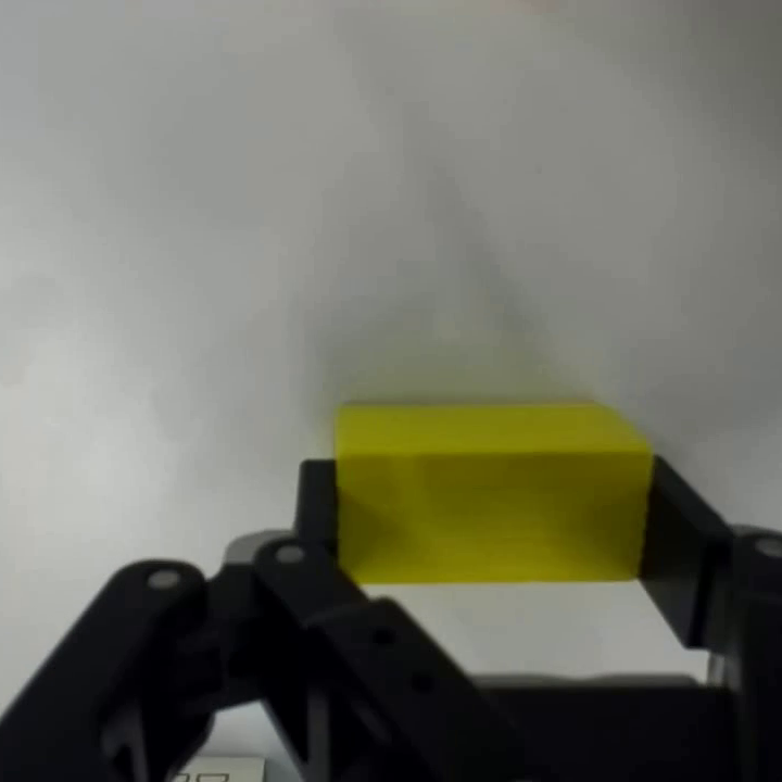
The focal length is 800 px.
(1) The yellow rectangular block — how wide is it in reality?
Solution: About 1.4 inches.
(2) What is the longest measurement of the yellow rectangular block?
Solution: About 2.3 inches.
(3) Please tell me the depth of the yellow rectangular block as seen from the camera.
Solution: About 5.9 inches.
